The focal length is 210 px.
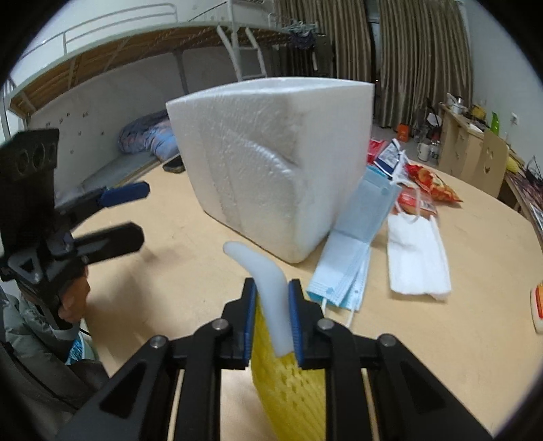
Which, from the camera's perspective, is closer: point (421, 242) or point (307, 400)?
point (307, 400)

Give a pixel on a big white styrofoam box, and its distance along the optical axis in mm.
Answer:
[272, 177], 163 mm

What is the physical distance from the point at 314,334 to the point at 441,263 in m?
0.19

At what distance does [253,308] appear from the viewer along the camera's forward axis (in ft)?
0.30

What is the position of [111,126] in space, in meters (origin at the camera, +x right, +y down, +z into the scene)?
(-1.653, -1.087, 1.467)

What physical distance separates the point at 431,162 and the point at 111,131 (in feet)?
11.82

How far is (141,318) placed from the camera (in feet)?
0.58

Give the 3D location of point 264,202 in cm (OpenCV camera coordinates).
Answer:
(-0.7, -2.6, 18.9)

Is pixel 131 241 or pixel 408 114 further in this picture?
pixel 408 114

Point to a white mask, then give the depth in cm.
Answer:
(416, 254), 18.4 cm

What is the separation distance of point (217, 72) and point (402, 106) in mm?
2746

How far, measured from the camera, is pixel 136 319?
17.6 centimetres

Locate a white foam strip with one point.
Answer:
(268, 281)

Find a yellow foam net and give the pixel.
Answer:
[288, 389]

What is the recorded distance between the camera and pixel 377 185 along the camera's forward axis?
0.19m

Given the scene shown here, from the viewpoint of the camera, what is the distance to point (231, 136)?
6.39 inches

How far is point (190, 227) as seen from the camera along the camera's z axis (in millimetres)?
276

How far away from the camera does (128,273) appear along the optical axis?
223 millimetres

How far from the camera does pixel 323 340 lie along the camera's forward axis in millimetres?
71
